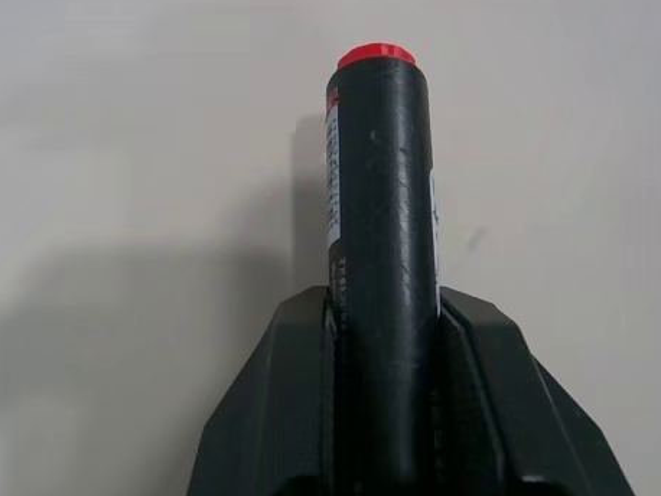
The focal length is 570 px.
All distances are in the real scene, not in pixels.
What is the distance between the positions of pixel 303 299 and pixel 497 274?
0.041 meters

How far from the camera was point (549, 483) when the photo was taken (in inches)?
2.22

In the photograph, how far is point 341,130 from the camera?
98 millimetres

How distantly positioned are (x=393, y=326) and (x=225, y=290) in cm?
4.1

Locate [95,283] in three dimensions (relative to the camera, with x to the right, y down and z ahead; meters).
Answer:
(-0.045, 0.007, 0.109)

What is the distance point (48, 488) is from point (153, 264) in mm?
43

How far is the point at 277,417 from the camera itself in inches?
2.47

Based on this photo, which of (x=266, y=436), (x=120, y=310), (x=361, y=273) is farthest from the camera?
(x=120, y=310)

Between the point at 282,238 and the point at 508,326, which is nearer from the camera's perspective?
the point at 508,326

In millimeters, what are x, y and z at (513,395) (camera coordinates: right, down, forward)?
(21, 17, 64)

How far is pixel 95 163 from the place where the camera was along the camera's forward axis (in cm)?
12.0

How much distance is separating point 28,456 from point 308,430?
61 mm

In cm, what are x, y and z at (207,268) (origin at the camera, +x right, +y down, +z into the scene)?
(-2.4, 0.4, 11.1)

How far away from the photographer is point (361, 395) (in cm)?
7.7

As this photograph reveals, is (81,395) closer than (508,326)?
No

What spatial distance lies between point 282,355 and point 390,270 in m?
0.022

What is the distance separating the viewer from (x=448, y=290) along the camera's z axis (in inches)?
3.74

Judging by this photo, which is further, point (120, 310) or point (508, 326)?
point (120, 310)

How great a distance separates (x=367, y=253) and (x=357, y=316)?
0.033ft

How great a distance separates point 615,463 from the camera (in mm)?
61

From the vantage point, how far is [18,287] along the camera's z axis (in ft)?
0.356

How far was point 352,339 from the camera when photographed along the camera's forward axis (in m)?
0.081

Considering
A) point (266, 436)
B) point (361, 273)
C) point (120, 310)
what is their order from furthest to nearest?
point (120, 310) > point (361, 273) > point (266, 436)
